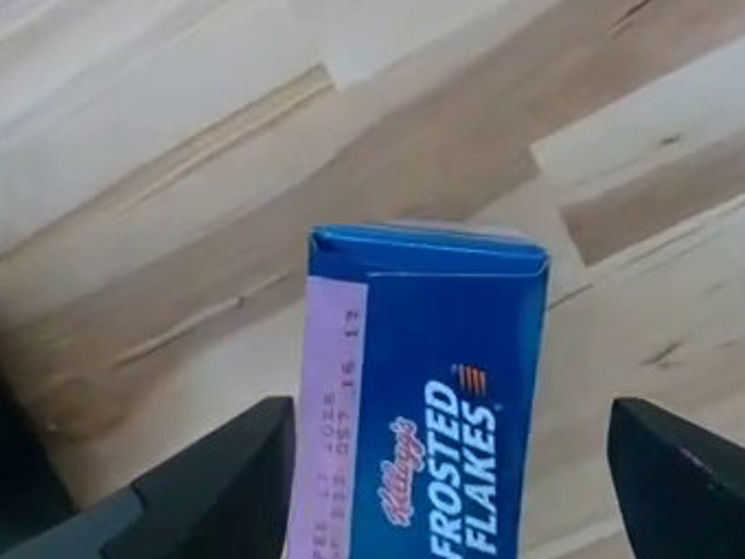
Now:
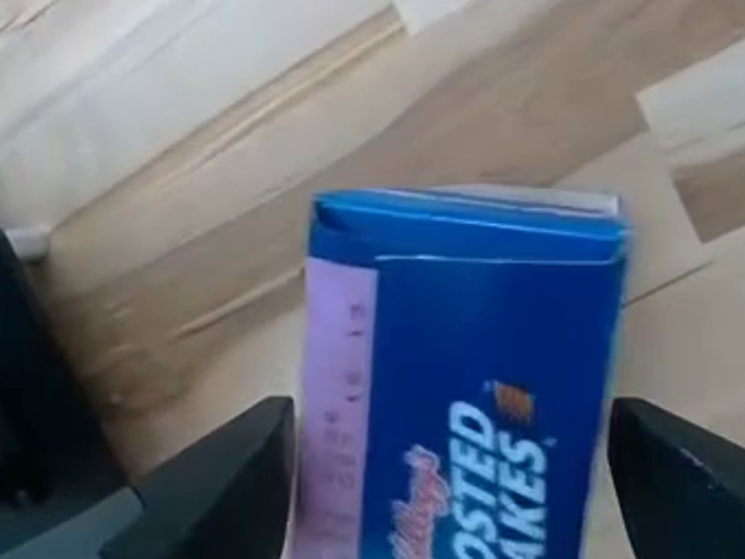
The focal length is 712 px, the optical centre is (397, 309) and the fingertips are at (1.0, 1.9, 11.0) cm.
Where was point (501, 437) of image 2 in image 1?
[463, 405]
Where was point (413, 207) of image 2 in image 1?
[388, 236]
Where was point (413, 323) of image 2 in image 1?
[396, 323]
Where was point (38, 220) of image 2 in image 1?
out of view
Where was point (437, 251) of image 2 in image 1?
[413, 268]
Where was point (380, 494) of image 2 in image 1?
[369, 457]
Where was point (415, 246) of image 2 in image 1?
[396, 265]
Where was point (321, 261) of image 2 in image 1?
[321, 279]
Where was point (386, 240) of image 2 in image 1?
[375, 261]
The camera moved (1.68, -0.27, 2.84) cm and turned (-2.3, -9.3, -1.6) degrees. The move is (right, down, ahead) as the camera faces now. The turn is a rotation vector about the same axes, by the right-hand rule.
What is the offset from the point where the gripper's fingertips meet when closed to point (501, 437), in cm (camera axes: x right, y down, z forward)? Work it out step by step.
Match in image 1: (463, 405)
Lens distortion: small
Without the rotation = (463, 405) rotated by (2.3, 9.3, 1.6) degrees = (579, 382)
Parallax in x = 579 - 501 = 78 px
Pixels from centre = 579 - 397 = 182 px
Depth = (focal length * move right - pixels from centre * move ahead) / parallax = (712 * 1.68 - 182 * 2.84) / 78 = (1196.16 - 516.88) / 78 = 679.28 / 78 = 8.7 cm
Right of the camera = (x - centre x) * depth / focal length = (501 - 397) * 8.7 / 712 = 1.3 cm
Down from the camera = (y - centre y) * depth / focal length = (437 - 309) * 8.7 / 712 = 1.6 cm
Offset = (right, down, depth) - fingertips = (1.3, 1.6, 8.7) - (1.0, 1.9, 11.0) = (0.3, -0.3, -2.3) cm
If I closed now, would that point be between the fingertips? maybe
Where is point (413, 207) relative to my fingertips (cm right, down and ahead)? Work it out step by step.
Match in image 1: (388, 236)
Lens distortion: small
Without the rotation = (388, 236) rotated by (2.3, 9.3, 1.6) degrees = (507, 207)
Parallax in x = 507 - 413 = 94 px
Pixels from centre = 507 - 397 = 110 px
Depth = (focal length * move right - pixels from centre * move ahead) / parallax = (712 * 1.68 - 110 * 2.84) / 94 = (1196.16 - 312.4) / 94 = 883.76 / 94 = 9.4 cm
Right of the camera = (x - centre x) * depth / focal length = (413 - 397) * 9.4 / 712 = 0.2 cm
Down from the camera = (y - centre y) * depth / focal length = (207 - 309) * 9.4 / 712 = -1.3 cm
Offset = (right, down, depth) - fingertips = (0.2, -1.3, 9.4) - (1.0, 1.9, 11.0) = (-0.8, -3.2, -1.6) cm
If I closed now, would that point be between the fingertips? no
